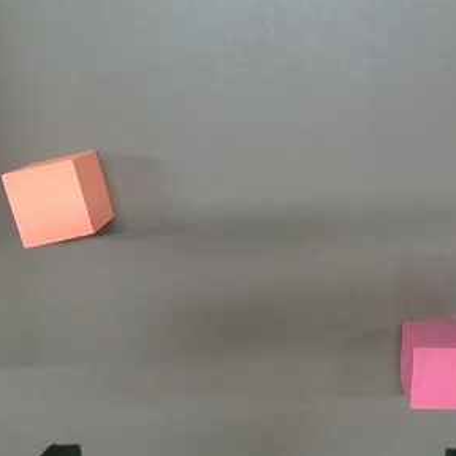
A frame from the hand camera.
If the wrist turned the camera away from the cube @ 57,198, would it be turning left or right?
Right.

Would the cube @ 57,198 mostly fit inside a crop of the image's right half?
No.

